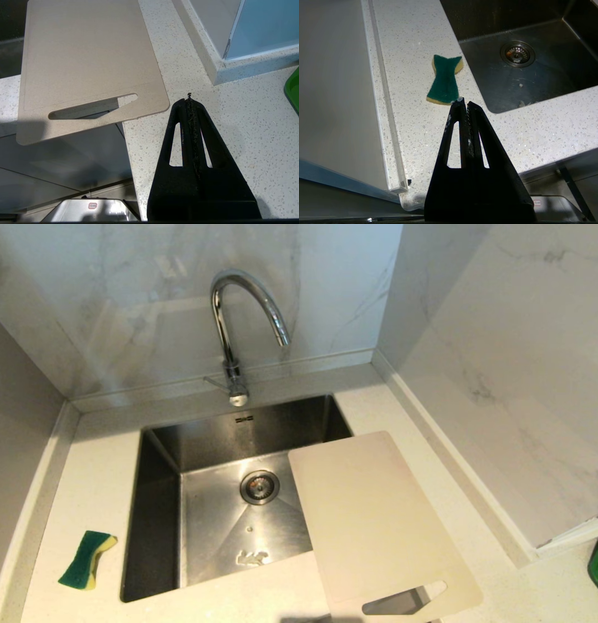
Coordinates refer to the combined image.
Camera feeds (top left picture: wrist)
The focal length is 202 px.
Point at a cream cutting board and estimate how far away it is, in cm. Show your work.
Location: (86, 62)
Opposite edges: (21, 74), (150, 42)
Size in the image = sqrt((150 - 21)^2 + (74 - 42)^2) = 133 px
True size ≈ 24.5 cm
Distance from the camera = focal length * true size / size in the image = 202 * 24.5 / 133 = 37.2 cm
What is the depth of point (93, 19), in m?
0.414
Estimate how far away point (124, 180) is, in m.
1.202
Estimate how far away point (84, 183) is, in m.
0.930
